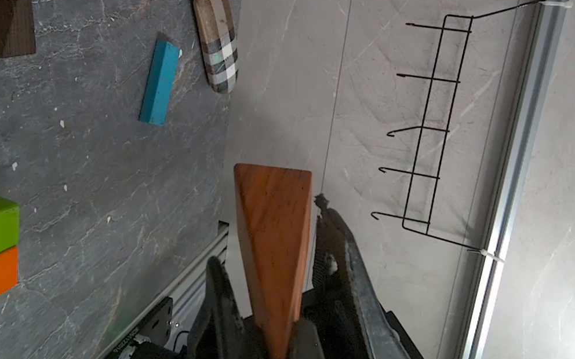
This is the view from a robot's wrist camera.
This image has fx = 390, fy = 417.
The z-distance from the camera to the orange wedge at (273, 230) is 9.9 centimetres.
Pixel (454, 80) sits 61.8 centimetres from the camera.
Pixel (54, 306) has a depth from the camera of 37.1 centimetres.
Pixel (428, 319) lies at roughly 73.8 centimetres from the camera.
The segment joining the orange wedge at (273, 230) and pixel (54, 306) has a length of 35.8 centimetres.
